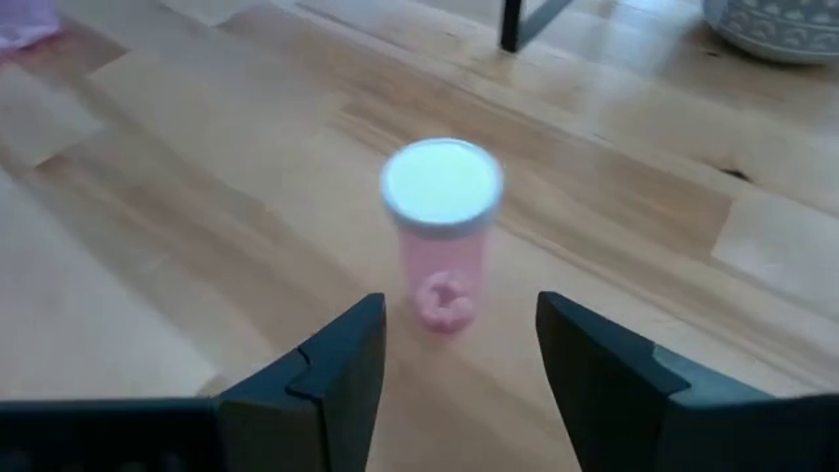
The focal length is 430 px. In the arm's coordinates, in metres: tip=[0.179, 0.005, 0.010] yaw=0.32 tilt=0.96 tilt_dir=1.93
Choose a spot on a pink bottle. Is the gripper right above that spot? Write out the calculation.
Pink bottle: pixel (441, 175)
Spot straight below the gripper: (465, 354)
Error right in the picture ≈ -0.006 m
Error up in the picture ≈ 0.018 m
Picture right, in the arm's axes = (cos(yaw), sin(yaw)) = (cos(0.32), sin(0.32)) = (0.949, 0.315)
Picture up, in the arm's axes = (-sin(yaw), cos(yaw)) = (-0.315, 0.949)
Move = error right * picture right + error up * picture up = -0.006 * (0.949, 0.315) + 0.018 * (-0.315, 0.949) = (-0.011, 0.015) m
Goal = tip + move = (0.179, 0.005) + (-0.011, 0.015) = (0.168, 0.020) m
Distance to move = sqrt((-0.011)^2 + 0.015^2) = 0.019 m
Lined up (within 0.02 m)? 0.019 < 0.02, so yes
